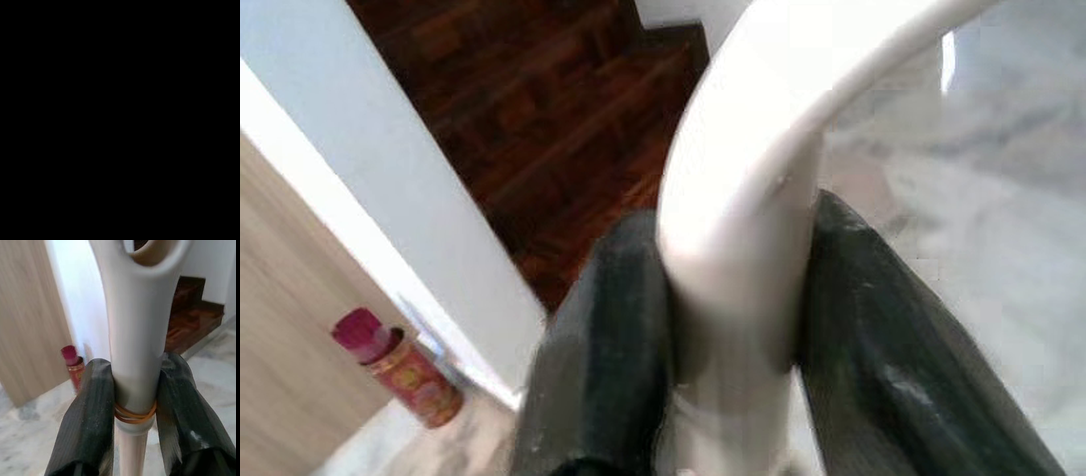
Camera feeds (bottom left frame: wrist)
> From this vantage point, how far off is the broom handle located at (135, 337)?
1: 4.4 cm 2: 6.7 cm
2
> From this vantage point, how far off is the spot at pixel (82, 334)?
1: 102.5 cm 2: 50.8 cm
1
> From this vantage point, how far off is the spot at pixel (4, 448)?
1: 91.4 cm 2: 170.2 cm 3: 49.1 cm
1
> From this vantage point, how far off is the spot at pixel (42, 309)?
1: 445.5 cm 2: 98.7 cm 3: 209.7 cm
2
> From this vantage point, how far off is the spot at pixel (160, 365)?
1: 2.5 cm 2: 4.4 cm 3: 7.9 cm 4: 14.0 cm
3
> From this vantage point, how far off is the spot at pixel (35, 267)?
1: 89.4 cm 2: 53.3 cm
1
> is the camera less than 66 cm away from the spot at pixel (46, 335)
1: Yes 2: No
2
